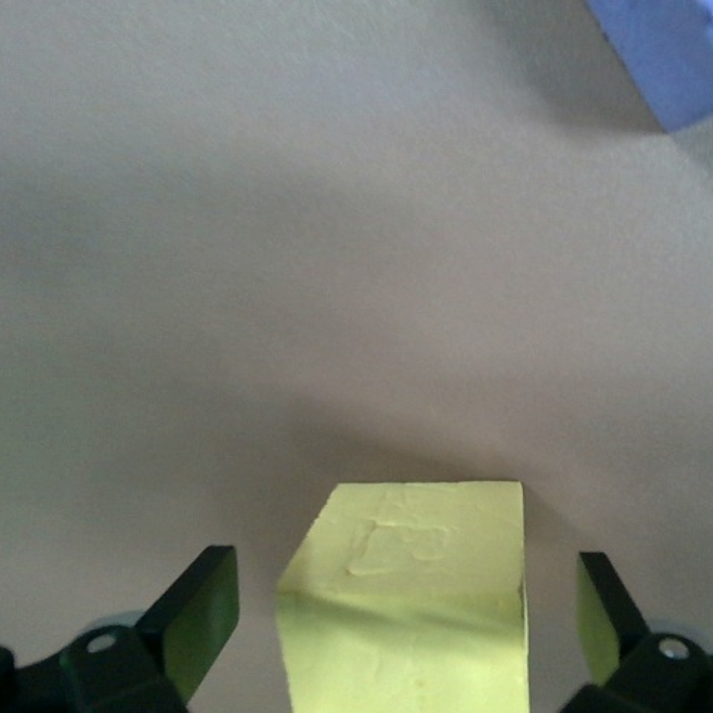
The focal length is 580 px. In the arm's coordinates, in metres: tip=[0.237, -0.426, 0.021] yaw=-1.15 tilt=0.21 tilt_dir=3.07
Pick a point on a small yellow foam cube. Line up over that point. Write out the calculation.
Small yellow foam cube: at (406, 603)
Going straight down, the gripper lands at: (408, 580)
Gap right in the picture ≈ 0.005 m
Gap up in the picture ≈ 0.015 m, after correcting for the viewing angle (in raw pixels, the point is below the landing spot)
Picture right, in the arm's axes = (cos(yaw), sin(yaw)) = (cos(-1.15), sin(-1.15)) = (0.408, -0.913)
Picture up, in the arm's axes = (-sin(yaw), cos(yaw)) = (0.913, 0.408)
Move = gap right * picture right + gap up * picture up = 0.005 * (0.408, -0.913) + 0.015 * (0.913, 0.408) = (0.016, 0.002) m
Goal = tip + move = (0.237, -0.426) + (0.016, 0.002) = (0.253, -0.424) m
Length of the move = sqrt(0.016^2 + 0.002^2) = 0.016 m
Lined up already (within 0.02 m)? 0.016 < 0.02, so yes
